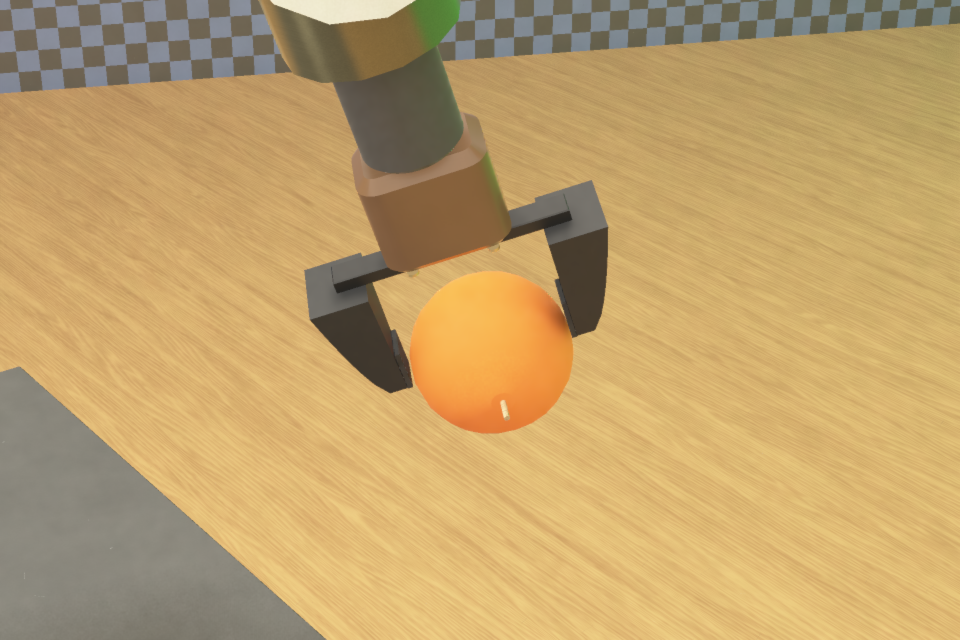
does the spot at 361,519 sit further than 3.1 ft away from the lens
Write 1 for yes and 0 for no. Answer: 1
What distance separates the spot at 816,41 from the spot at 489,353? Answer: ~12.5 ft
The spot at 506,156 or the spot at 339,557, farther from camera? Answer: the spot at 506,156
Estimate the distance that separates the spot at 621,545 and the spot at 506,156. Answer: ~4.8 ft
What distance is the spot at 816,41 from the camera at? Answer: ~14.3 ft
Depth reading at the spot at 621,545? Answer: ~7.5 ft
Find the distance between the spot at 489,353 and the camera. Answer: ~2.3 ft
